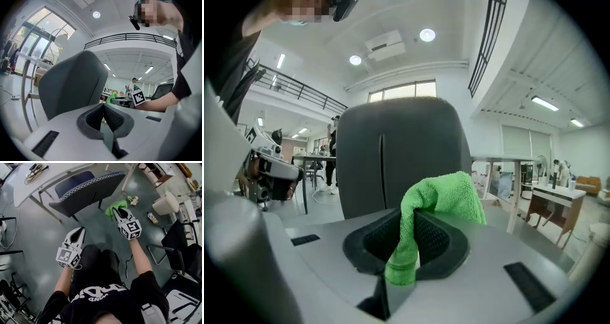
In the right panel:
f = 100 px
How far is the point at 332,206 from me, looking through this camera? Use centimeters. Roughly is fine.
117 centimeters
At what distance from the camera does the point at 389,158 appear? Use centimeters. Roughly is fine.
20 centimeters
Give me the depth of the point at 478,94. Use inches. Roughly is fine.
77 inches
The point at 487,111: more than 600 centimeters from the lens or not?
no
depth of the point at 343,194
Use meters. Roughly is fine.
0.26 meters
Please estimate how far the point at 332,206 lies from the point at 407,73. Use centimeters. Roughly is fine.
535 centimeters
